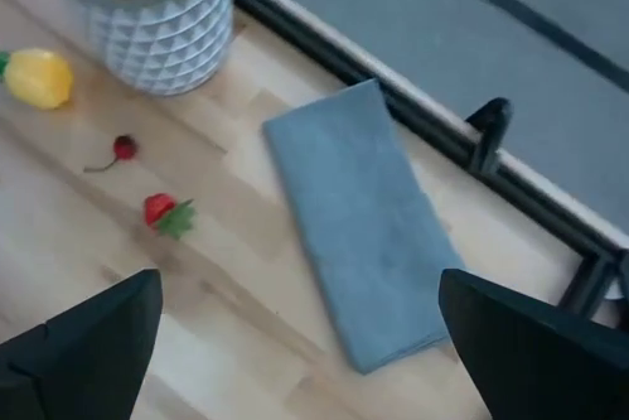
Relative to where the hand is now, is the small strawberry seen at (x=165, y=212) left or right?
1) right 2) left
2)
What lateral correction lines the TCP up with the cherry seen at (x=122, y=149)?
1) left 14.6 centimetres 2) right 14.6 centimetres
1)
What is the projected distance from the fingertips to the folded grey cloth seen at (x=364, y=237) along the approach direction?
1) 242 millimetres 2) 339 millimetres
1)
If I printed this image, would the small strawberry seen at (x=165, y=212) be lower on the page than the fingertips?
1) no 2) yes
1)
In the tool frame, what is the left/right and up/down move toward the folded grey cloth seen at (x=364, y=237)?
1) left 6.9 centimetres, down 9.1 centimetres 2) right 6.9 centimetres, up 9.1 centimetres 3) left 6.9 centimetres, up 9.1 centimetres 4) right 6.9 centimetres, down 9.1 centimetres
4)
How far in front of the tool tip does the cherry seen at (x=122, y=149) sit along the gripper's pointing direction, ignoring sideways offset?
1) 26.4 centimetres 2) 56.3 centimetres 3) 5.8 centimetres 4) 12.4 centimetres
1)
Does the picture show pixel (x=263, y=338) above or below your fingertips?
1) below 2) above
1)
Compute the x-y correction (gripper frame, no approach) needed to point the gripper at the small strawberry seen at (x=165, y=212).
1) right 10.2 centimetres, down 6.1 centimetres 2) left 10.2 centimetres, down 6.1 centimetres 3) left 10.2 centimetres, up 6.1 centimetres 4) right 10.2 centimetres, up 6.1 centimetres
2)
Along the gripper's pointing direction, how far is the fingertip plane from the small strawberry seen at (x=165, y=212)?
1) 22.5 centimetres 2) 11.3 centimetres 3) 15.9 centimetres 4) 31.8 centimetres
1)
